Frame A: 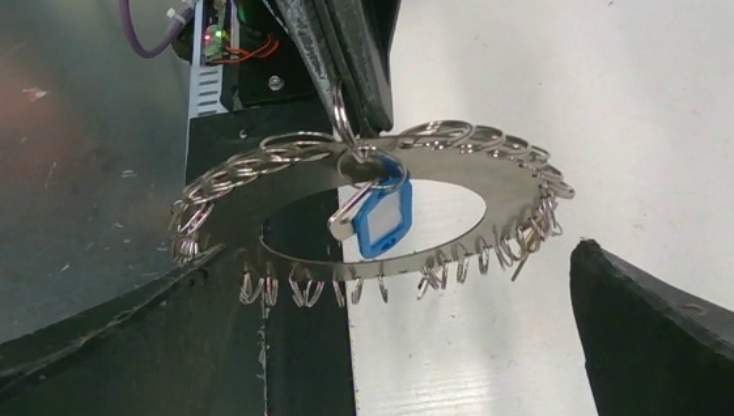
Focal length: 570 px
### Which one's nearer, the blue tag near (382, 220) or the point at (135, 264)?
The blue tag near (382, 220)

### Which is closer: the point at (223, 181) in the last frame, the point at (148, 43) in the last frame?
The point at (223, 181) in the last frame

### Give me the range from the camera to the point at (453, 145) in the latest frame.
About 16.4 cm

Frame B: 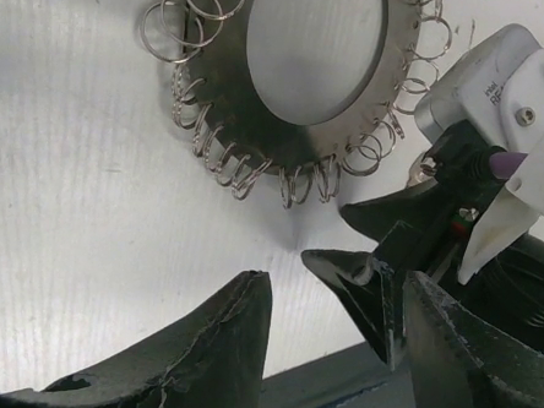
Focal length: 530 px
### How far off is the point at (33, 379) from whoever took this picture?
About 24.3 cm

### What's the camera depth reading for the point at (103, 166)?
About 22.1 cm

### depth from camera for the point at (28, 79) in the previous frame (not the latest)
About 55.2 cm

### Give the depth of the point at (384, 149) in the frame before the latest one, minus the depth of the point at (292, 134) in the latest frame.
-10.7 cm

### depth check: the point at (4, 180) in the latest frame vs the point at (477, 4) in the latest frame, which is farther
The point at (477, 4) in the latest frame

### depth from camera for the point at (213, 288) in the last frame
About 28.5 cm

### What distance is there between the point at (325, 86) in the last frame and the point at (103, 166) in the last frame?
About 11.5 cm

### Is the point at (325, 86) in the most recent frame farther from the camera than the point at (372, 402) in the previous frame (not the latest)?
No

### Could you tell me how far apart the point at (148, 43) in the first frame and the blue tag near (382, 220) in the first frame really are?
About 46.3 cm

